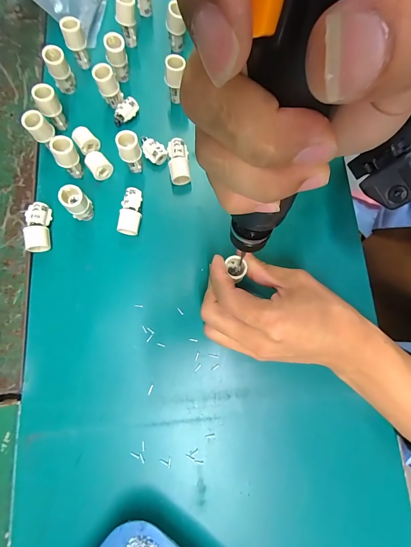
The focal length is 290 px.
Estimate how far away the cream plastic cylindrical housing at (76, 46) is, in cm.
29.1
